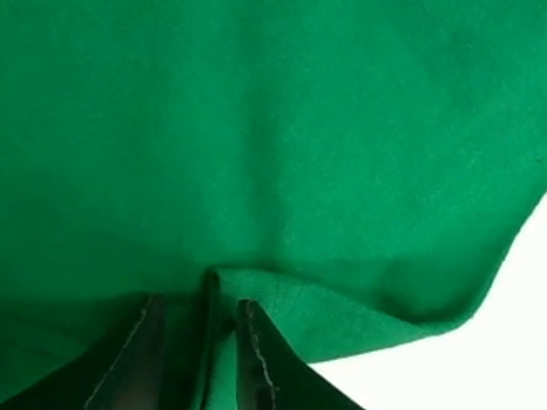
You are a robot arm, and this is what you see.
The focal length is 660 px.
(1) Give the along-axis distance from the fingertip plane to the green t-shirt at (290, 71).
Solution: The green t-shirt at (290, 71): 29 mm.
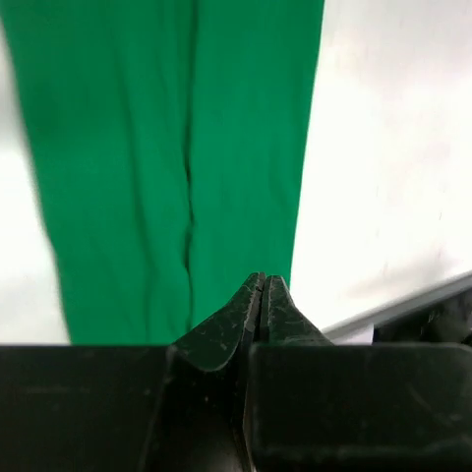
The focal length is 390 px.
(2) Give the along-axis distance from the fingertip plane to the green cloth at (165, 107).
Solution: The green cloth at (165, 107): 160 mm.
